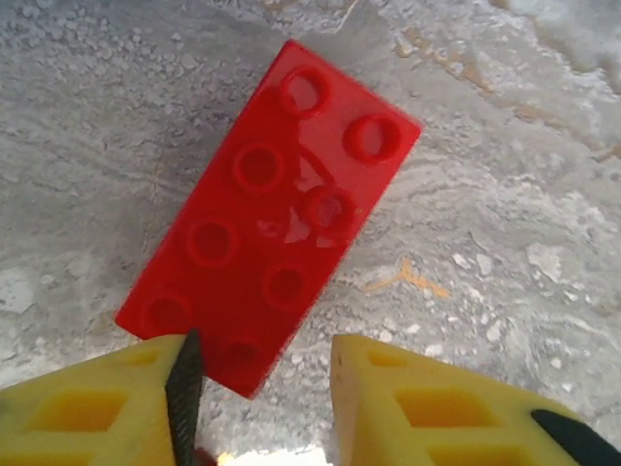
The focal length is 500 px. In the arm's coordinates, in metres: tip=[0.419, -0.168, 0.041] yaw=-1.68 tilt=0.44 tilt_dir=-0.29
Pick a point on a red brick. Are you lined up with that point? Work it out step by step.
Red brick: pixel (274, 219)
Where the gripper would land: (261, 360)
Offset right in the image ≈ 0.002 m
Offset up in the image ≈ 0.026 m
Image right, in the arm's axes = (cos(yaw), sin(yaw)) = (cos(-1.68), sin(-1.68)) = (-0.109, -0.994)
Image up, in the arm's axes = (-sin(yaw), cos(yaw)) = (0.994, -0.109)
Move = offset right × image right + offset up × image up = 0.002 × (-0.109, -0.994) + 0.026 × (0.994, -0.109) = (0.026, -0.005) m
Goal = tip + move = (0.419, -0.168) + (0.026, -0.005) = (0.445, -0.173) m
Length of the move = √(0.026² + (-0.005)²) = 0.026 m
Lined up (within 0.02 m)? 0.026 ≥ 0.02, so no
